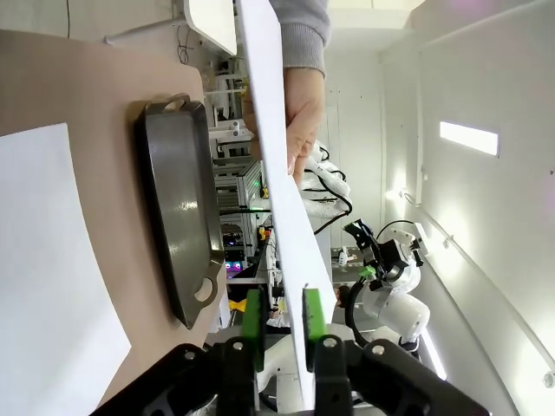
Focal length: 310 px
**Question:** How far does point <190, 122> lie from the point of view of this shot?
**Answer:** 63.3 centimeters

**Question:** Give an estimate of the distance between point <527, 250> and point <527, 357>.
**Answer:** 81.6 centimeters

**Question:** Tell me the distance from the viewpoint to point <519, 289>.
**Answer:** 183.7 centimeters

